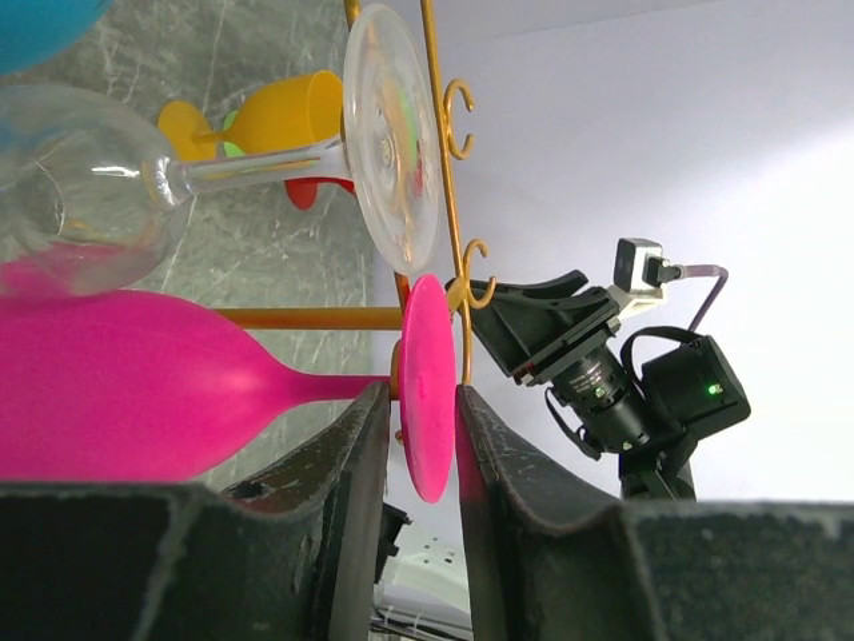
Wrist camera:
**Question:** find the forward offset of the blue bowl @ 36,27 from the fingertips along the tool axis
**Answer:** 6.3 centimeters.

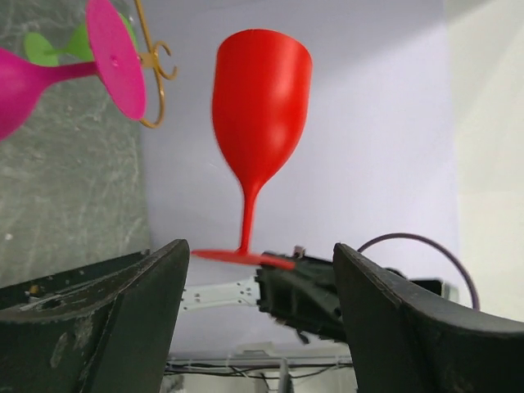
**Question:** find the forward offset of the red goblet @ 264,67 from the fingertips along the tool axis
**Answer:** 13.7 centimeters.

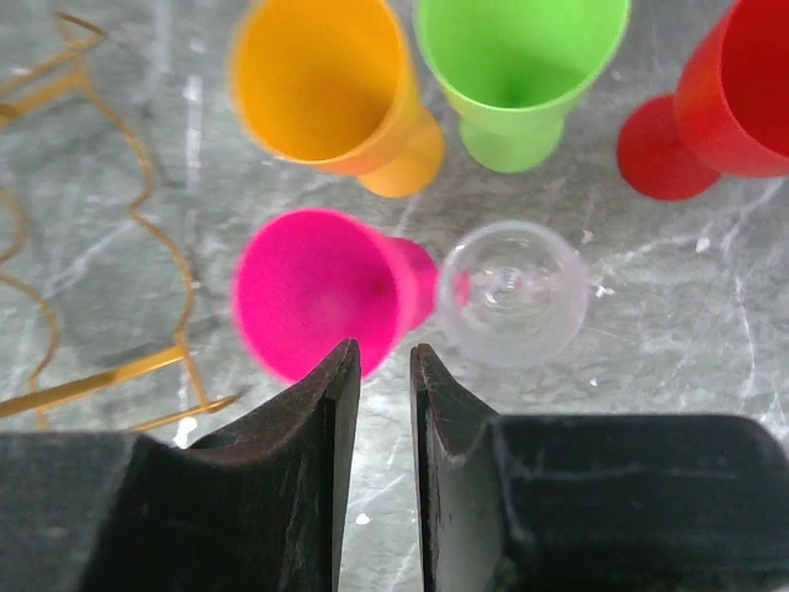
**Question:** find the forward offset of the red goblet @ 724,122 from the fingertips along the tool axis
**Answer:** 9.5 centimeters.

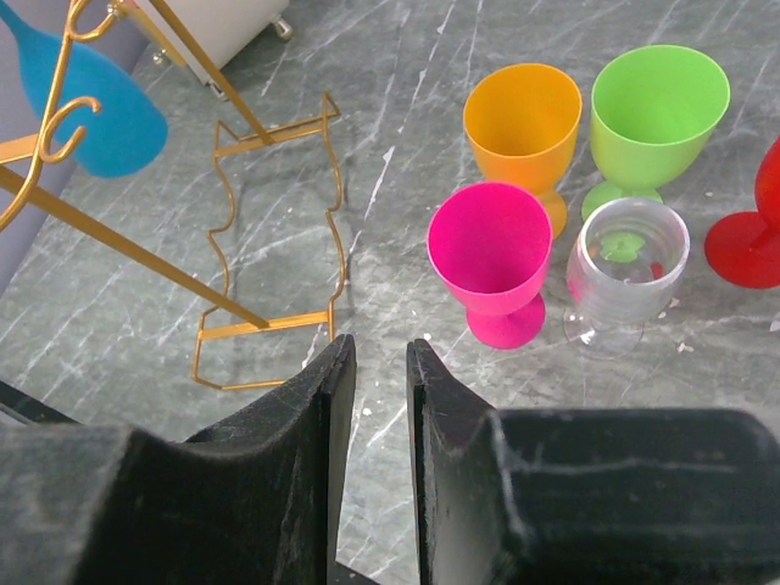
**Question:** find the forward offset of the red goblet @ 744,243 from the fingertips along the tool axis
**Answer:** 22.0 centimeters.

